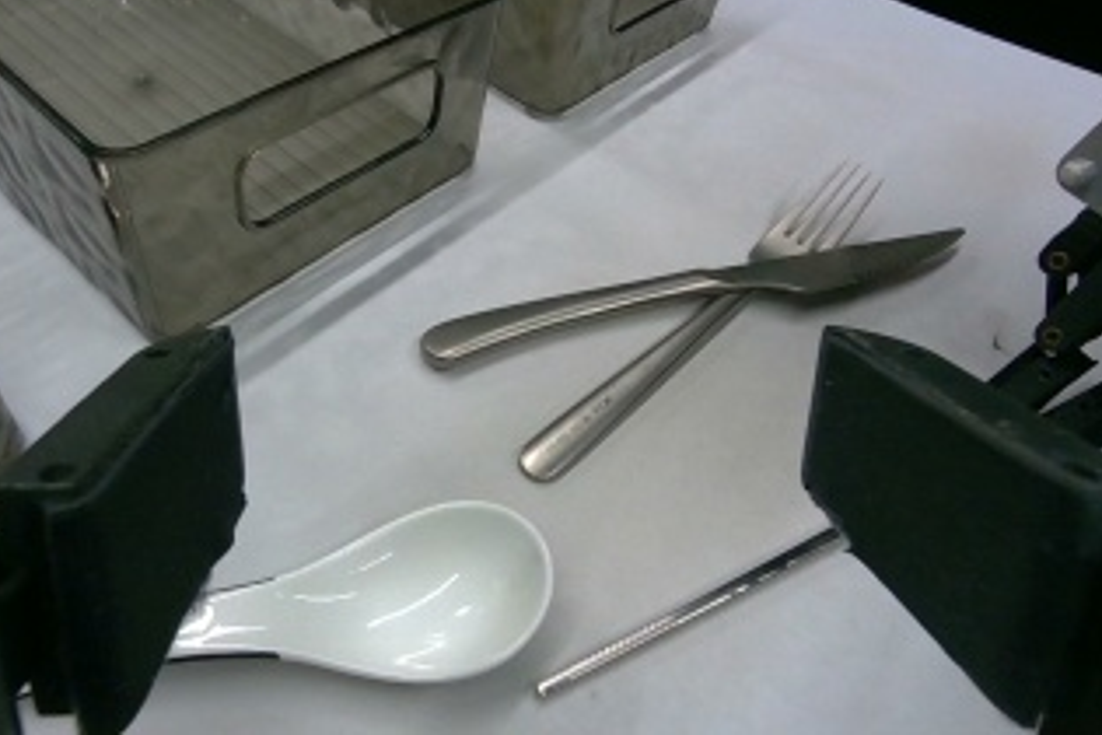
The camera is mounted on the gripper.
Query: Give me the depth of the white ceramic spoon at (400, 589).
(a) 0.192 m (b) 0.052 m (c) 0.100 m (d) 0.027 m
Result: (a) 0.192 m
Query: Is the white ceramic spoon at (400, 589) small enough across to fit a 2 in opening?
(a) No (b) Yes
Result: (b) Yes
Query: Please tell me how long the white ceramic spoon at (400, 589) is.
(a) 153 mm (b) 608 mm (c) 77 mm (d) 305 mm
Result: (c) 77 mm
